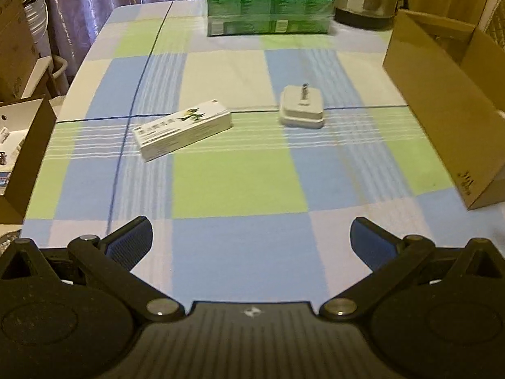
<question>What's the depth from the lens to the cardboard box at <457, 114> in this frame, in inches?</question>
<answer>13.6 inches</answer>
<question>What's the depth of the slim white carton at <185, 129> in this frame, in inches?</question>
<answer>14.7 inches</answer>
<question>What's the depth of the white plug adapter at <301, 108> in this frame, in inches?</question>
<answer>16.2 inches</answer>
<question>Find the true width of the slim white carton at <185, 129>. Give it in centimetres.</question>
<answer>4.6 centimetres</answer>
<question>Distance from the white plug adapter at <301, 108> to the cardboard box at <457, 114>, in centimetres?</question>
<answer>22.1 centimetres</answer>
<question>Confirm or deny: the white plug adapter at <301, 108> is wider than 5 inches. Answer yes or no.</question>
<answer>no</answer>
